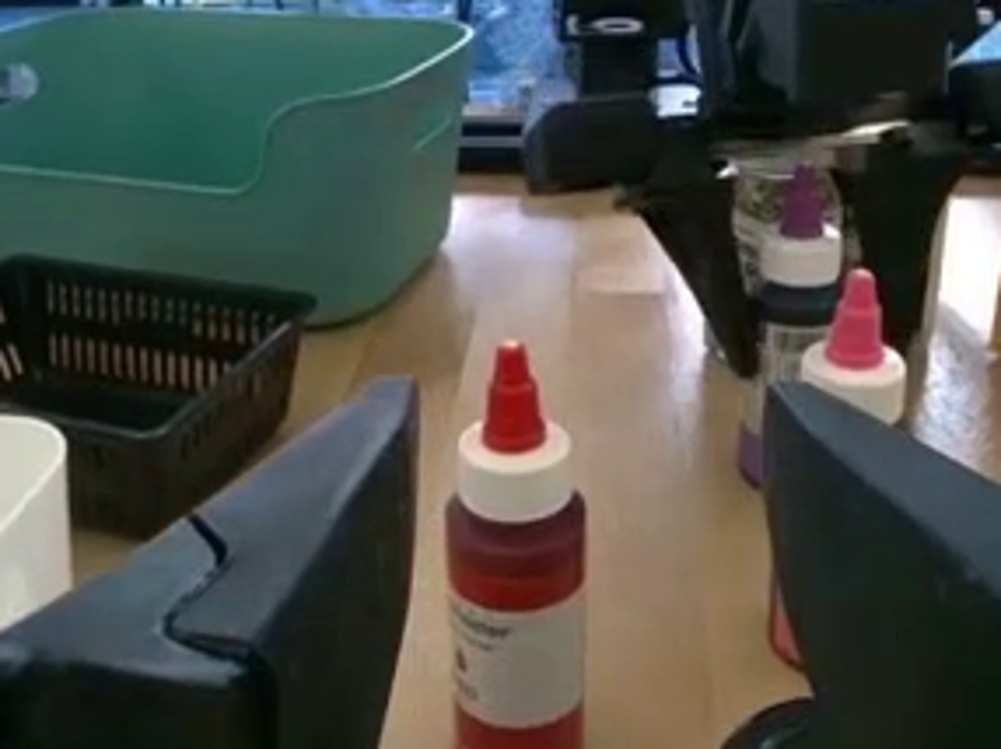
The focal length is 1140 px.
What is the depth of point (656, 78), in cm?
72.1
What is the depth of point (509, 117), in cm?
81.2
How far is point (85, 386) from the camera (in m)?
0.496
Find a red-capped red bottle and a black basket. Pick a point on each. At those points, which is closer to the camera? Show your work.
Red-capped red bottle: at (516, 530), depth ≈ 26.5 cm
Black basket: at (141, 358), depth ≈ 48.7 cm
Comparison: 26.5 < 48.7
Closer to the camera: red-capped red bottle
